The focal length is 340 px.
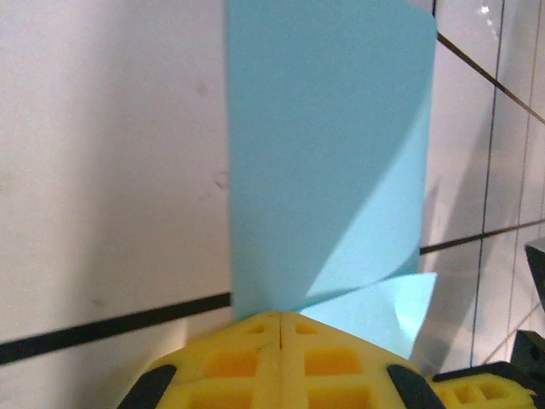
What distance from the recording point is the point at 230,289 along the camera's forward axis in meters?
0.09

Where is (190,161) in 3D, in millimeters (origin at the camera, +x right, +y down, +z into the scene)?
(-18, -10, 75)

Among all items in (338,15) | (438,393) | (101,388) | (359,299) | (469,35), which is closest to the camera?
(101,388)

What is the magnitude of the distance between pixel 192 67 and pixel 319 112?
0.143ft

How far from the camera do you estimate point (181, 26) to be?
0.07 metres

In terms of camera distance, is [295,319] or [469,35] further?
[469,35]

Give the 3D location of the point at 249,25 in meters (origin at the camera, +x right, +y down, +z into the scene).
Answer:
(-0.005, -0.045, 0.083)

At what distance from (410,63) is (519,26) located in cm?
17.6

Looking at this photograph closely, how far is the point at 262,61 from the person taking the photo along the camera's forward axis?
3.40 inches

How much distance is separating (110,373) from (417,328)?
136 mm

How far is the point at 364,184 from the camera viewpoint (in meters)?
0.12

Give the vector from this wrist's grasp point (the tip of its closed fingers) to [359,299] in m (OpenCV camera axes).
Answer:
(0.032, 0.001, 0.033)

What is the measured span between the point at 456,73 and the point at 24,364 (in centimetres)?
20.2

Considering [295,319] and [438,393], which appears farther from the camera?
[438,393]

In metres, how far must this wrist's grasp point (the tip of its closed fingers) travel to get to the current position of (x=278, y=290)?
0.01

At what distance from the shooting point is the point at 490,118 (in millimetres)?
214

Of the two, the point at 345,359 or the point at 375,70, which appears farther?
the point at 375,70

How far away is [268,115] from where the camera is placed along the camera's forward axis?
0.09 metres

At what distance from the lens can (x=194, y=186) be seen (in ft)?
0.25

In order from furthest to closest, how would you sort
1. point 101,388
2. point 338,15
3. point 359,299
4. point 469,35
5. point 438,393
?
1. point 469,35
2. point 438,393
3. point 359,299
4. point 338,15
5. point 101,388

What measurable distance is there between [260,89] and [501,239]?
0.26 metres

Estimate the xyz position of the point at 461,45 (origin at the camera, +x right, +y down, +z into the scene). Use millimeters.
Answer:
(98, -83, 172)

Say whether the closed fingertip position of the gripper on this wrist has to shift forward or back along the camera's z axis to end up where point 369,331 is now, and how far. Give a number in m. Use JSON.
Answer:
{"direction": "forward", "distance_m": 0.038}

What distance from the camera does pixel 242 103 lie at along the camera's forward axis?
8.3 centimetres

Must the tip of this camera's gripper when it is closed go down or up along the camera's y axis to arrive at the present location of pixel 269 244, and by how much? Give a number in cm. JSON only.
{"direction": "up", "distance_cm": 2.4}

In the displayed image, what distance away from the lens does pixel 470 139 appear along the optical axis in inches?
7.58

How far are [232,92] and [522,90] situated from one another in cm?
28.2
